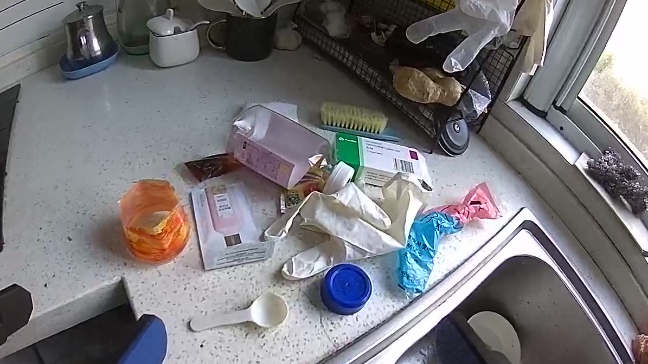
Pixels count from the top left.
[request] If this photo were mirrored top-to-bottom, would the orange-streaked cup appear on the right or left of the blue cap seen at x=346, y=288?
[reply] left
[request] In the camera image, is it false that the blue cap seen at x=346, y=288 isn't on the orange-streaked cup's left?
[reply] no
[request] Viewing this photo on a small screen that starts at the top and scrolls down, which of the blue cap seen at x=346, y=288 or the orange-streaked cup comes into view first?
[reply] the orange-streaked cup
